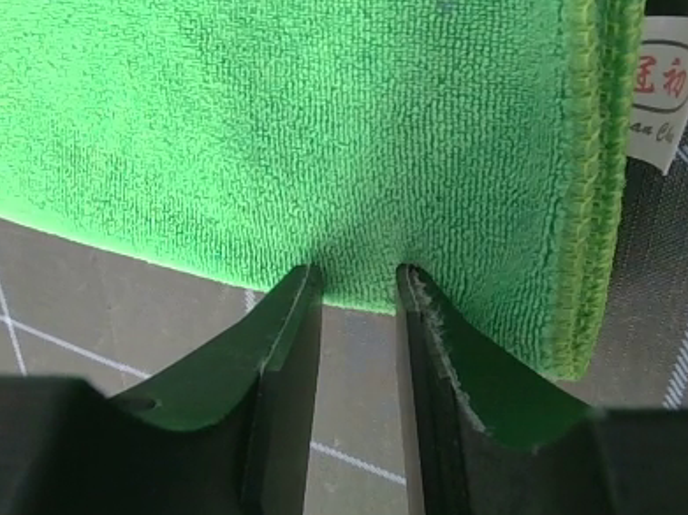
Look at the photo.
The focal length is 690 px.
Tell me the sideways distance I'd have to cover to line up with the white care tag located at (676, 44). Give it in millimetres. That's 53mm right.
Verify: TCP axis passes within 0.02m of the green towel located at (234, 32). No.
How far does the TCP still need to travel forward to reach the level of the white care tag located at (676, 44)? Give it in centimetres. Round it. 1cm forward.
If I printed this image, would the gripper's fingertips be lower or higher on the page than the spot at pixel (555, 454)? The gripper's fingertips are higher in the image.
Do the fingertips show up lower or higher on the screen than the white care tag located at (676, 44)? The fingertips are lower in the picture.
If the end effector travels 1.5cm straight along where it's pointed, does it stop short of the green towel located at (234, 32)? Yes.
